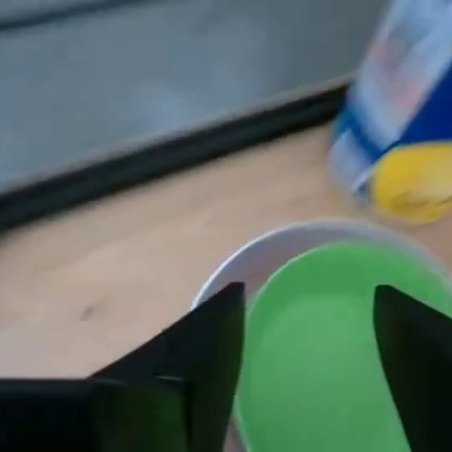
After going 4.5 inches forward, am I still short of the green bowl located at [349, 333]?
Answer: no
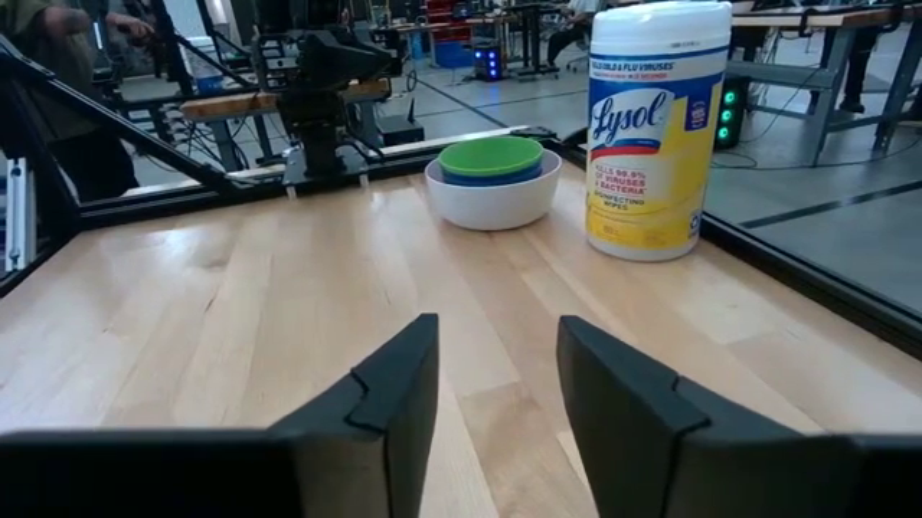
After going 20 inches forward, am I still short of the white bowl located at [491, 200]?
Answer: no
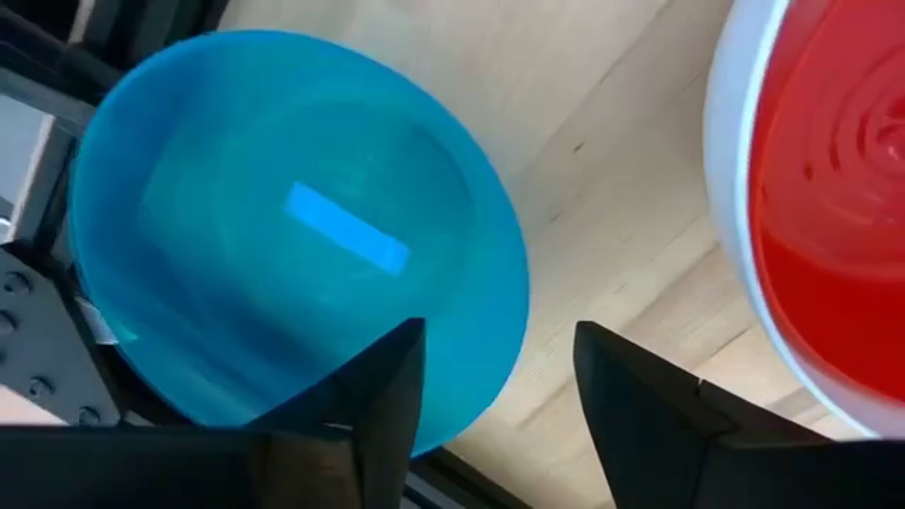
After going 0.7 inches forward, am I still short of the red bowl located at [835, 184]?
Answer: yes
